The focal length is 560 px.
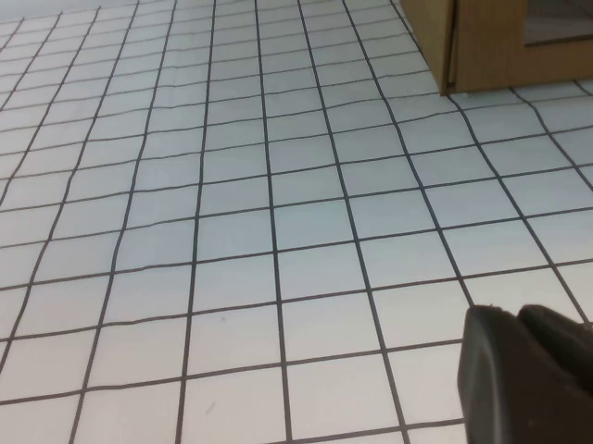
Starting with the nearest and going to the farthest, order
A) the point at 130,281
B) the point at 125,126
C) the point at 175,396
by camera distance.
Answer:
the point at 175,396 → the point at 130,281 → the point at 125,126

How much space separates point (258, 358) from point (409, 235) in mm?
113

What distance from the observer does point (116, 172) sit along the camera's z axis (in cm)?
39.7

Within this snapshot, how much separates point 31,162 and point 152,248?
153mm

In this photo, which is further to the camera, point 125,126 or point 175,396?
point 125,126

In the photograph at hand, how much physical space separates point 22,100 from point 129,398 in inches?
13.71

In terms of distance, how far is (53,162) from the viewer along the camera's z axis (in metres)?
0.417

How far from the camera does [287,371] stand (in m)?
0.259

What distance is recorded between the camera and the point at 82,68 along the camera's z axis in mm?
536

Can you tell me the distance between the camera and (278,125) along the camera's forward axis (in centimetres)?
42.1

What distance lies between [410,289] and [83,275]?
183 millimetres

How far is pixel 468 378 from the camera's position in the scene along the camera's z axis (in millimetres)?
109

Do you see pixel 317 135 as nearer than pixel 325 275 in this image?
No

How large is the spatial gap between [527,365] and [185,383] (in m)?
0.199

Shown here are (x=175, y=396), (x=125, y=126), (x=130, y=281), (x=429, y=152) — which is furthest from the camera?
(x=125, y=126)

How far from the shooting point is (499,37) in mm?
387

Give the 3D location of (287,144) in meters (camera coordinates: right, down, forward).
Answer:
(-0.002, -0.060, 0.400)

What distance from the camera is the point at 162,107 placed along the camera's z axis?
0.461 meters

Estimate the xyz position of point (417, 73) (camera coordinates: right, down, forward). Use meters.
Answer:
(0.102, -0.126, 0.456)

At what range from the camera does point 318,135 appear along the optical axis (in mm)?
405

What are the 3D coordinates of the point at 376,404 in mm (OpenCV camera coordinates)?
(37, 76, 242)

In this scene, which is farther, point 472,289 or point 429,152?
point 429,152
